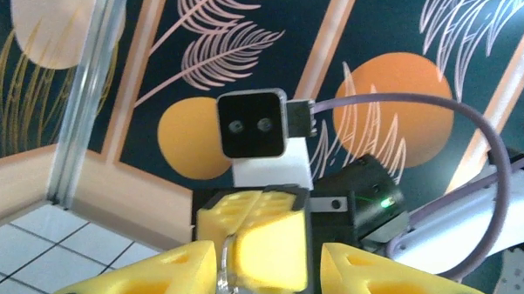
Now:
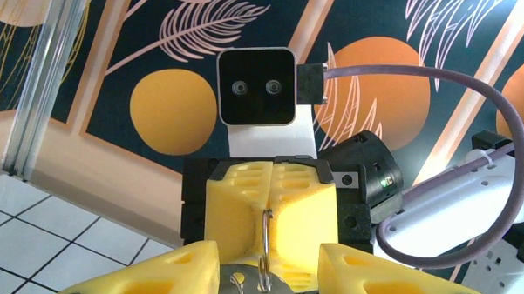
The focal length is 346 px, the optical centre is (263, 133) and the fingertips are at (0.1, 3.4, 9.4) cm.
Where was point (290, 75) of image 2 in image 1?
[278, 114]
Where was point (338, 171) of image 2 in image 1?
[329, 196]
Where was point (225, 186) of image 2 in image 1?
[211, 214]
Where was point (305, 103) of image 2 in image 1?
[297, 136]
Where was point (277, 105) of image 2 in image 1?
[268, 140]
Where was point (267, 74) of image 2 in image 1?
[259, 113]
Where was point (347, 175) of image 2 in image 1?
[336, 200]
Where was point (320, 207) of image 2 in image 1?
[287, 232]
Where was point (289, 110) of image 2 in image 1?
[279, 145]
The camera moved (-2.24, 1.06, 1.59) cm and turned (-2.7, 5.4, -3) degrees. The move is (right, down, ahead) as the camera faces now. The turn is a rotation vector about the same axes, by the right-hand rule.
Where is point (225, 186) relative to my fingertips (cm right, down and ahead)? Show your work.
Same point in image 1: (211, 214)
Lens distortion: small
With the camera's turn undone = (211, 214) rotated by (2.7, -5.4, 3) degrees = (174, 195)
Shift in x = 174 - 225 = -51 px
Pixels from centre = 174 - 263 = -89 px
Depth = (focal length * move right - pixels from centre * move ahead) / shift = (346 * (-2.24) - (-89) * 1.59) / (-51) = (-775.04 - (-141.51)) / (-51) = -633.53 / (-51) = 12.4 cm
Right of the camera = (x - centre x) * depth / focal length = (225 - 263) * 12.4 / 346 = -1.4 cm
Down from the camera = (y - centre y) * depth / focal length = (186 - 133) * 12.4 / 346 = 1.9 cm
Offset = (right, down, depth) - fingertips = (-1.4, 1.9, 12.4) - (0.1, 3.4, 9.4) = (-1.5, -1.5, 3.0) cm
Between the fingers? no
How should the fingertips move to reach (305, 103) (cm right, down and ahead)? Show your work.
Same point in image 1: (297, 136)
Lens distortion: small
With the camera's turn undone = (297, 136) rotated by (2.7, -5.4, 3) degrees = (265, 121)
Shift in x = 265 - 305 = -40 px
Pixels from centre = 265 - 263 = 2 px
Depth = (focal length * move right - pixels from centre * move ahead) / shift = (346 * (-2.24) - 2 * 1.59) / (-40) = (-775.04 - 3.18) / (-40) = -778.22 / (-40) = 19.5 cm
Right of the camera = (x - centre x) * depth / focal length = (305 - 263) * 19.5 / 346 = 2.4 cm
Down from the camera = (y - centre y) * depth / focal length = (103 - 133) * 19.5 / 346 = -1.7 cm
Offset = (right, down, depth) - fingertips = (2.4, -1.7, 19.5) - (0.1, 3.4, 9.4) = (2.3, -5.1, 10.1) cm
Between the fingers? no
